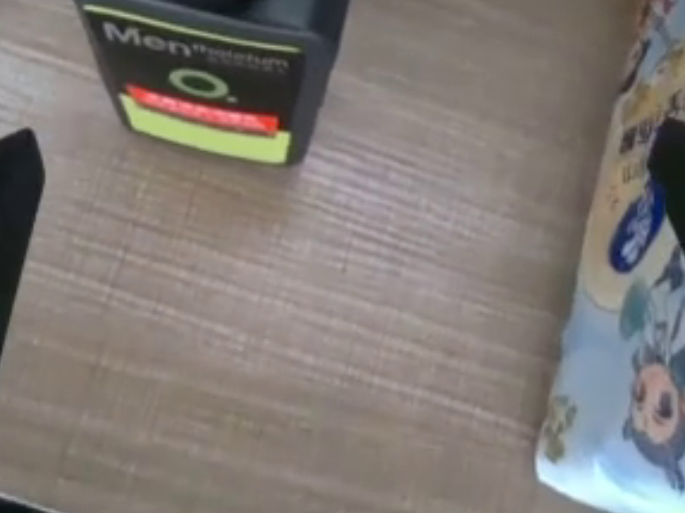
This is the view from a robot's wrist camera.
Tell me if the surface at (239, 211) is nearer to the camera than 20 cm.
Nope.
What's the range from the camera to the surface at (106, 394)? A rough figure will do.
24 cm.
Work out which of the surface at (41, 421) and the surface at (426, 75) is closer to the camera.
The surface at (41, 421).
